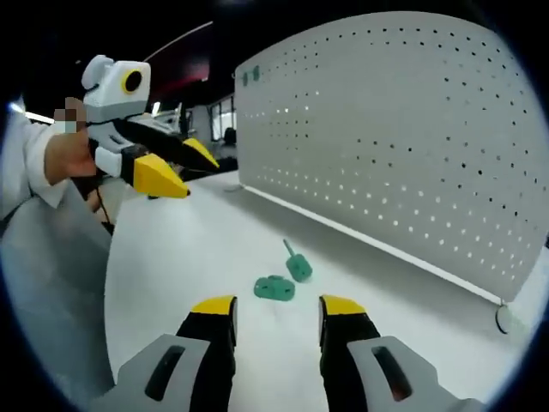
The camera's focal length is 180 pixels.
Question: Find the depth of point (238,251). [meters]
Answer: 0.256 m.

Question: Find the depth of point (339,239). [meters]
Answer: 0.274 m.

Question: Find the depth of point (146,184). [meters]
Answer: 0.108 m.

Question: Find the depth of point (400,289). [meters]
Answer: 0.167 m.

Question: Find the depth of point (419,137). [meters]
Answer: 0.158 m.

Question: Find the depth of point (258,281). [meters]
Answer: 0.194 m.

